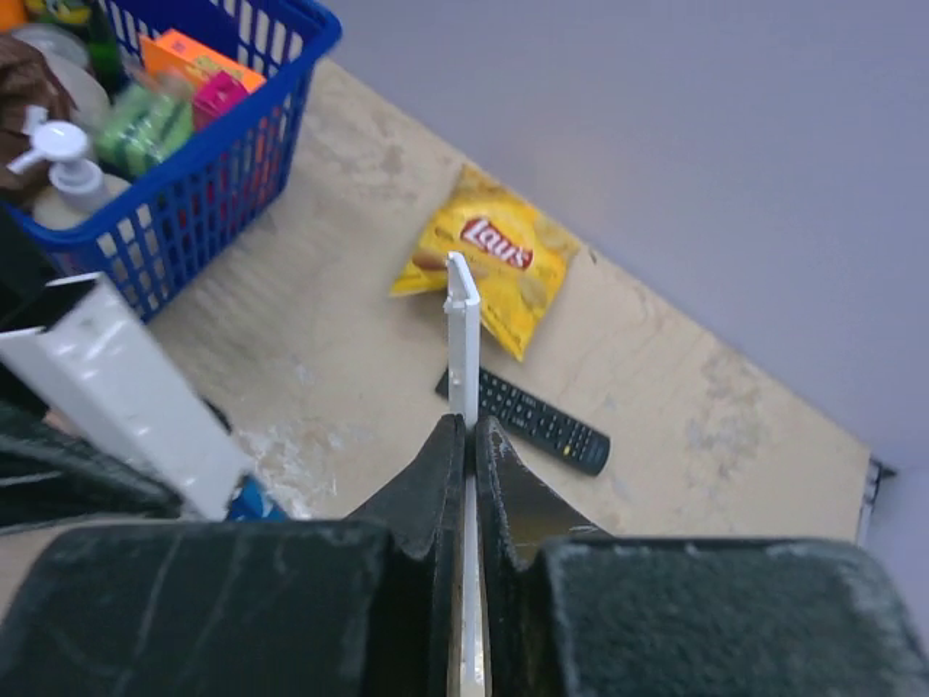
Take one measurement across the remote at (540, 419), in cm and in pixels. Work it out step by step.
Real size ≈ 4.3 cm
Opposite edges: (529, 441), (548, 405)
Apparent size = √((548 - 529)² + (441 - 405)²) = 41 px
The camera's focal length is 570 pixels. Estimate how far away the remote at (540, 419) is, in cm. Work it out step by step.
Depth = focal length · real size / apparent size = 570 · 4.3 / 41 = 59.8 cm
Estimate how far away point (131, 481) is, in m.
0.184
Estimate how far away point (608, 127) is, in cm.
60.1
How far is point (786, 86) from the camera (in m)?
0.489
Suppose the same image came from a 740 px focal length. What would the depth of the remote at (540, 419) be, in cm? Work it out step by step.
Depth = focal length · real size / apparent size = 740 · 4.3 / 41 = 77.6 cm
